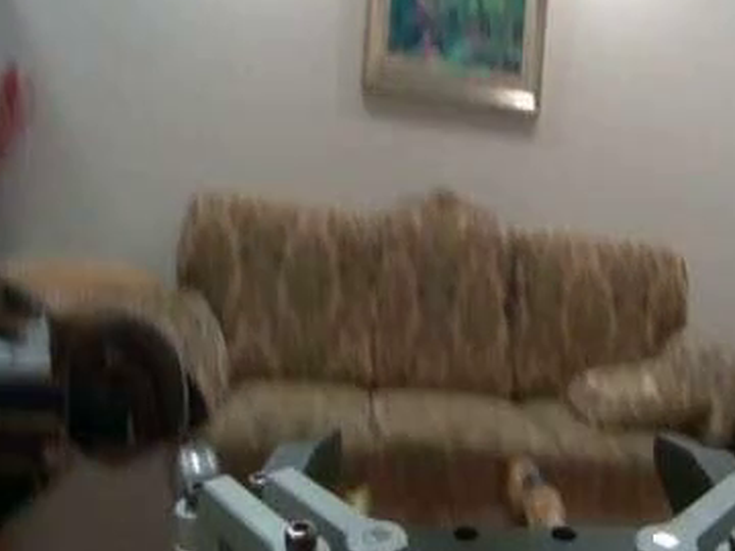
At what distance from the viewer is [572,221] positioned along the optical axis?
2949mm

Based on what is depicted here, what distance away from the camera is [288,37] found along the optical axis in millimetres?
2888

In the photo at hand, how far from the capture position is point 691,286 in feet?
9.753

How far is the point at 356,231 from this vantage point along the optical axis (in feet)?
8.672

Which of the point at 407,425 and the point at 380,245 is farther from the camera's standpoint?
the point at 380,245

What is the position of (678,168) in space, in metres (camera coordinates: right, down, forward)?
(1.469, -0.379, 2.952)

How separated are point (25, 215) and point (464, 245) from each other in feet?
5.797

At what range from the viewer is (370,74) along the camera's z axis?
113.31 inches

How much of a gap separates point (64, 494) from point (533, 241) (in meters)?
1.912

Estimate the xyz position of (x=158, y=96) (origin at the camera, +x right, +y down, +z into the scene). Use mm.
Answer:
(-853, -561, 2882)

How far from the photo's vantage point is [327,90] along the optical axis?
290.0 cm

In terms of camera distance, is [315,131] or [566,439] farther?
[315,131]

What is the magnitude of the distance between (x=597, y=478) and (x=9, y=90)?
8.180 ft

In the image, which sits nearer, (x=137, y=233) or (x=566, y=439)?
(x=566, y=439)

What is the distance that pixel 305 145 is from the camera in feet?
9.536

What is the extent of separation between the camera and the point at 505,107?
2908 mm

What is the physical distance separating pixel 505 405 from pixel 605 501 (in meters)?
1.106

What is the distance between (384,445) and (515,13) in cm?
166.8

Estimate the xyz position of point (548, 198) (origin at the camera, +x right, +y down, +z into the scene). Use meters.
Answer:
(0.825, -0.263, 2.944)

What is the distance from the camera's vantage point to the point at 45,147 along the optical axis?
287.8 centimetres

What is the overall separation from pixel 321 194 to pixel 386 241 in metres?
0.410
